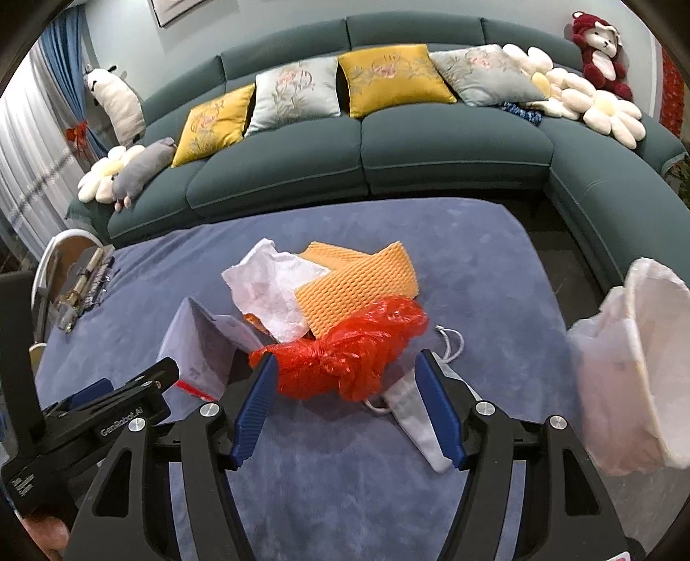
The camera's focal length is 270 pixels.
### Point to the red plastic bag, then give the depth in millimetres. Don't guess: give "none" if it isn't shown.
(345, 350), 197 mm

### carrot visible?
Nope.

